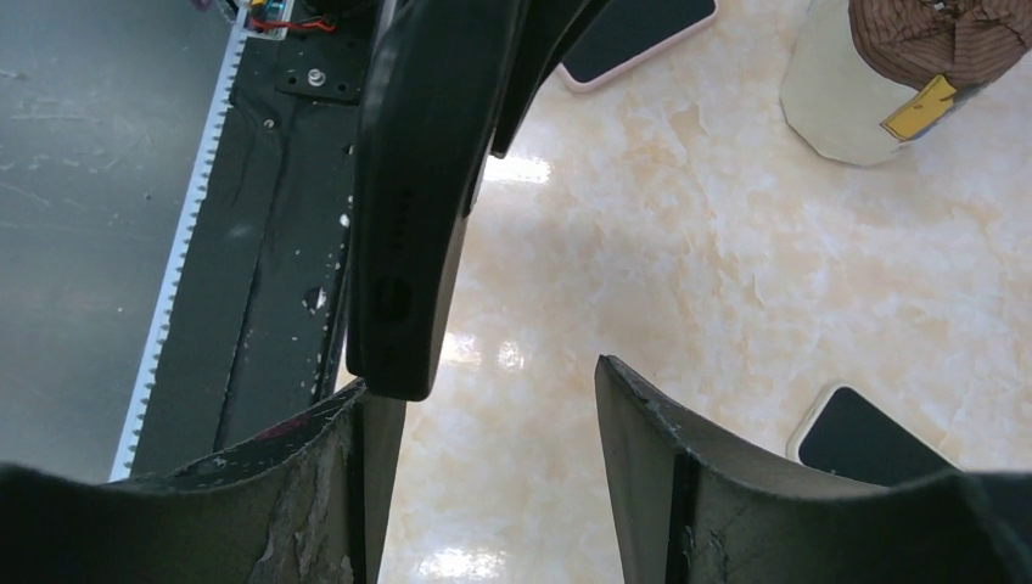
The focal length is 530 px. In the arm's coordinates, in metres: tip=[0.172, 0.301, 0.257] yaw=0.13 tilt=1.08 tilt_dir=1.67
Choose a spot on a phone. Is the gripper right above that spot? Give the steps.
Phone: pixel (639, 27)
Spot straight below the gripper: (487, 393)
Gap right in the picture ≈ 0.121 m
Gap up in the picture ≈ 0.303 m
Picture right, in the arm's axes = (cos(yaw), sin(yaw)) = (cos(0.13), sin(0.13)) = (0.992, 0.130)
Picture up, in the arm's axes = (-sin(yaw), cos(yaw)) = (-0.130, 0.992)
Move = gap right × picture right + gap up × picture up = 0.121 × (0.992, 0.130) + 0.303 × (-0.130, 0.992) = (0.081, 0.316) m
Goal = tip + move = (0.172, 0.301) + (0.081, 0.316) = (0.253, 0.617) m
Distance to move = √(0.081² + 0.316²) = 0.326 m
Lined up (within 0.02 m)? 0.326 ≥ 0.02, so no
